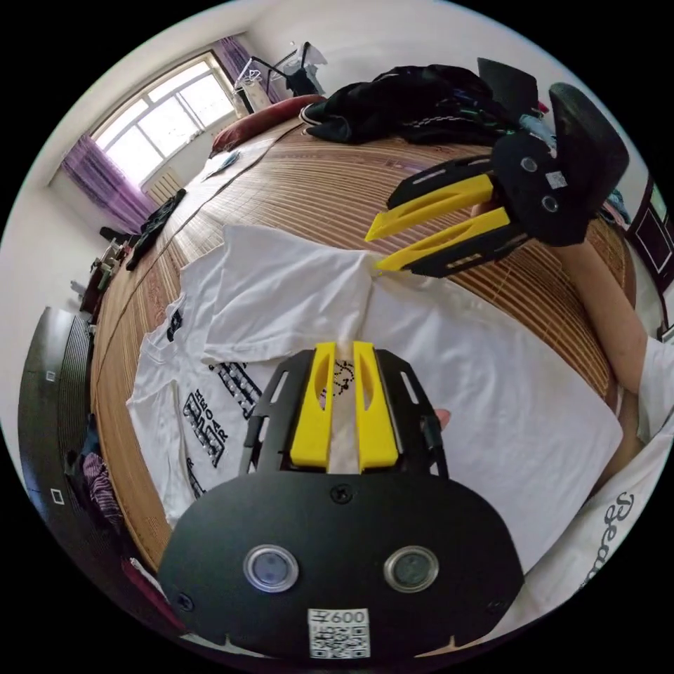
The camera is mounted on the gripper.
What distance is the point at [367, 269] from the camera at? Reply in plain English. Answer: Relative to the camera, the point at [367, 269] sits at a depth of 154mm.
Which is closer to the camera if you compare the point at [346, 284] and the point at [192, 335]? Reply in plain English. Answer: In the depth comparison of the point at [346, 284] and the point at [192, 335], the closer one is the point at [346, 284].
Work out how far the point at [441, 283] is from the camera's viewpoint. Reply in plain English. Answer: The distance from the camera to the point at [441, 283] comes out to 144mm.
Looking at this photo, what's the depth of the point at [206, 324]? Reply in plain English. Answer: The image puts the point at [206, 324] at a depth of 207mm.
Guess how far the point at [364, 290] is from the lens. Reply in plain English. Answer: From the viewpoint of this photo, the point at [364, 290] is 151mm away.
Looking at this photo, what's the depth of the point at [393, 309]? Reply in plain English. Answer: The camera depth at the point at [393, 309] is 146mm.
